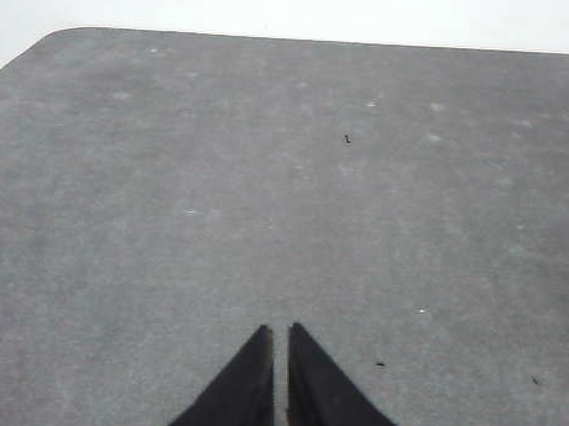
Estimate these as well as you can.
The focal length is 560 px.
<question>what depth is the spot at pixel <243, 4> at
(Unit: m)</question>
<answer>0.689</answer>
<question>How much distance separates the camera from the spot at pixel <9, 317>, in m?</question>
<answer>0.286</answer>
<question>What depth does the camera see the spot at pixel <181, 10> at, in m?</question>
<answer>0.693</answer>
